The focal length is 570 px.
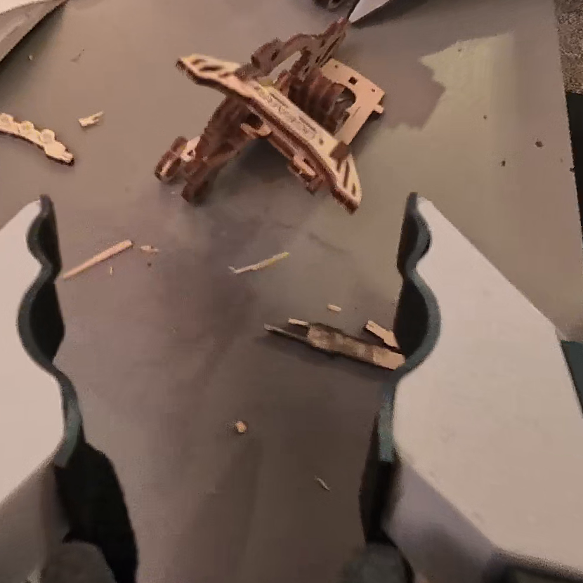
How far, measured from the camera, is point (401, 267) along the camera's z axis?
0.428ft

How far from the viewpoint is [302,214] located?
210 millimetres

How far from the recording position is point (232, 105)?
162mm

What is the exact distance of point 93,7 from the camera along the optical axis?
0.725ft

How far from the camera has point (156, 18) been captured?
0.225m

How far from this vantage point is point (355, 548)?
18.0 cm

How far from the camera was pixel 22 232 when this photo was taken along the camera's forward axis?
0.355 ft

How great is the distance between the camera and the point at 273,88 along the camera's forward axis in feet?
0.499

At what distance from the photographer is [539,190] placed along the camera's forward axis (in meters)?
0.231
